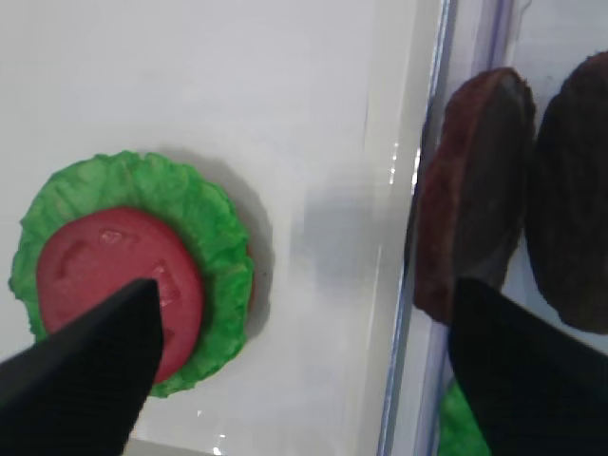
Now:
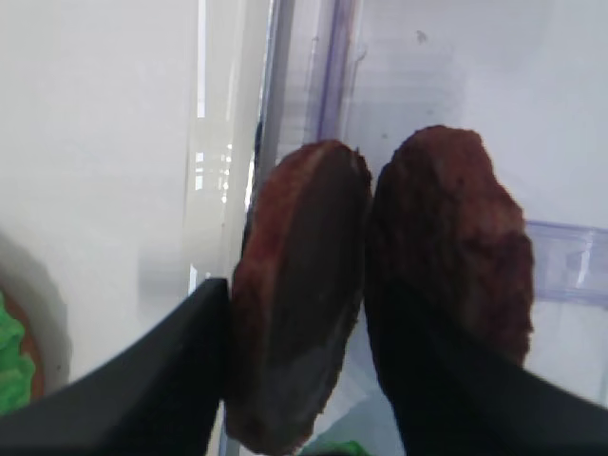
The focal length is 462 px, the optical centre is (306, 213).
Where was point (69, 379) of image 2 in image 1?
[273, 283]
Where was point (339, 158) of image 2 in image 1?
[510, 86]
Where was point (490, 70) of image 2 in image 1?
out of view
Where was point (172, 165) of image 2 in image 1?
[354, 112]
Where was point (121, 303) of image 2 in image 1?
[311, 225]
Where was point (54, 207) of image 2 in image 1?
[265, 147]
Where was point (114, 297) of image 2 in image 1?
[306, 220]
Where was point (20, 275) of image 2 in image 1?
[240, 200]
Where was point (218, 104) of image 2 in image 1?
[394, 57]
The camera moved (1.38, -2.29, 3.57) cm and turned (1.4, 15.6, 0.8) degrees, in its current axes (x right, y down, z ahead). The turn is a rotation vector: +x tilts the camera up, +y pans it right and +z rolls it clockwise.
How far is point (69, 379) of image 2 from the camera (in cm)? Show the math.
Same point in image 1: (273, 283)
Lens distortion: small
Without the rotation = (273, 283) rotated by (-1.4, -15.6, -0.8) degrees = (141, 301)
Shift in y = 301 - 379 = -78 px
Pixels from centre = 301 - 213 = 88 px
Depth = (focal length * move down - pixels from centre * move ahead) / shift = (462 * (-2.29) - 88 * 3.57) / (-78) = (-1057.98 - 314.16) / (-78) = -1372.14 / (-78) = 17.6 cm
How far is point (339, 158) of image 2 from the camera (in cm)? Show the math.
Same point in image 1: (510, 86)
Lens distortion: small
Without the rotation = (510, 86) rotated by (-1.4, -15.6, -0.8) degrees = (370, 105)
Shift in y = 105 - 158 = -53 px
Pixels from centre = 105 - 213 = -108 px
Depth = (focal length * move down - pixels from centre * move ahead) / shift = (462 * (-2.29) - (-108) * 3.57) / (-53) = (-1057.98 - (-385.56)) / (-53) = -672.42 / (-53) = 12.7 cm
